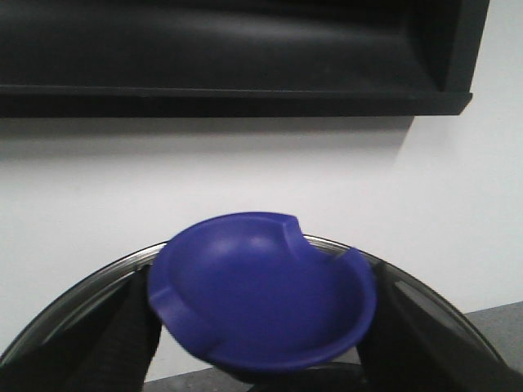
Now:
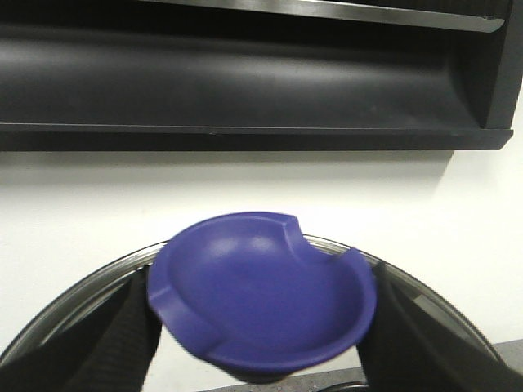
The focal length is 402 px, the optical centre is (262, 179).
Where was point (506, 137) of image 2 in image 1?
[465, 101]
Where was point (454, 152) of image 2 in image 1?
[414, 117]
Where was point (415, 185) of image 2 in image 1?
[374, 155]
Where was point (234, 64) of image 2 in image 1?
[168, 16]
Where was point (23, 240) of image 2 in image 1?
out of view
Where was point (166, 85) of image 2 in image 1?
[87, 39]
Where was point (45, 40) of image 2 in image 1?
out of view
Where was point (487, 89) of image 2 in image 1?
[446, 47]
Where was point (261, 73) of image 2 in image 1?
[201, 28]
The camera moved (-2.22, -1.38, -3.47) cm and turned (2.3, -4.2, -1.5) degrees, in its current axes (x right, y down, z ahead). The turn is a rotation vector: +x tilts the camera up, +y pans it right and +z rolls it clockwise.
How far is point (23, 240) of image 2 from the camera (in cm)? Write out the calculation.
In image 1: out of view, so can't triangulate
Depth by eye ≈ 39.1 cm
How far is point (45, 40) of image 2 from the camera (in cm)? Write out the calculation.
In image 1: out of view, so can't triangulate
Depth by eye ≈ 33.6 cm
